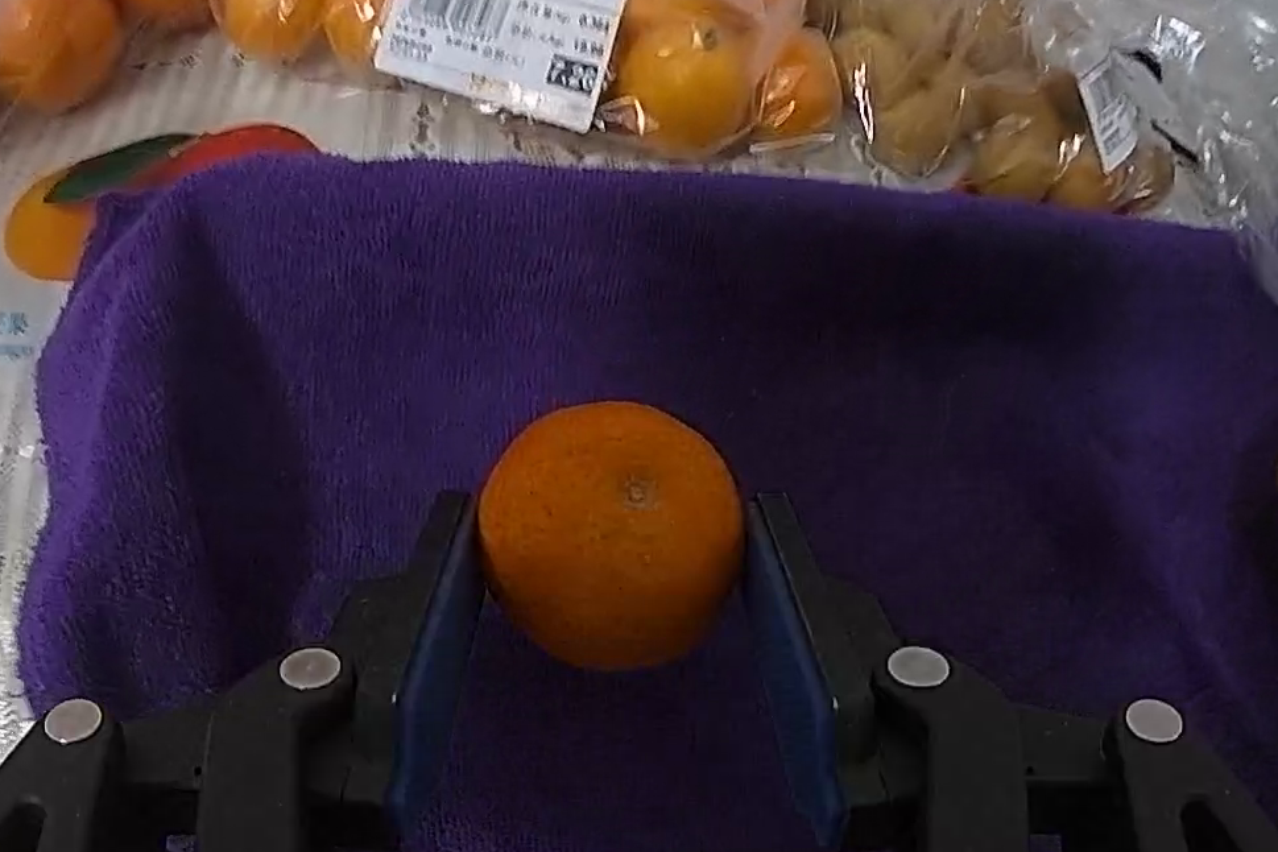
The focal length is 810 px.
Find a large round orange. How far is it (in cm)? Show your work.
Position in the image: (612, 508)
Opposite edges: (610, 402), (610, 669)
Apparent size = 669 - 402 = 267 px
True size ≈ 3.9 cm
Depth = focal length × true size / apparent size = 810 × 3.9 / 267 = 11.8 cm
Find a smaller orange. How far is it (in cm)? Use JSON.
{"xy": [803, 91], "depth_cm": 19.9}
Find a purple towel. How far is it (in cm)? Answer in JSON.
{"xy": [1016, 418], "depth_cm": 17.1}
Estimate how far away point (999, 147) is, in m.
0.195
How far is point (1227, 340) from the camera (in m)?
0.180
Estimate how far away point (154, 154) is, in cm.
17.7
